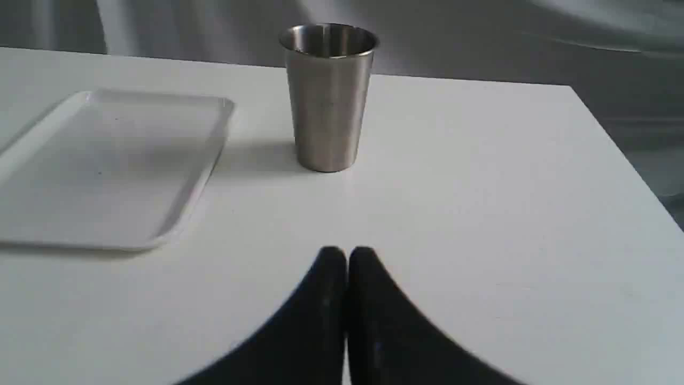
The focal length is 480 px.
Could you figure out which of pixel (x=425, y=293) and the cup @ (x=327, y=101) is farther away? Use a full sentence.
Comparing how far pixel (x=425, y=293) and the cup @ (x=327, y=101) are from the camera, the farther is the cup @ (x=327, y=101).
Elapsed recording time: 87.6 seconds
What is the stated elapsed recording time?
The stated elapsed recording time is 87.6 seconds.
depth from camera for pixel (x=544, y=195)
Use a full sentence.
Pixel (x=544, y=195) lies at roughly 0.457 m from the camera.
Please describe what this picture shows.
The picture shows a white table viewed from above a dark gripper, with household items resting on its surface against a grey background.
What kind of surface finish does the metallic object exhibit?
A brushed, shiny finish.
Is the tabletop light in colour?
Yes, it is.
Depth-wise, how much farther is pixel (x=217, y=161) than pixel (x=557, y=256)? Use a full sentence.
The range offset of pixel (x=217, y=161) beyond pixel (x=557, y=256) is 0.086 m.
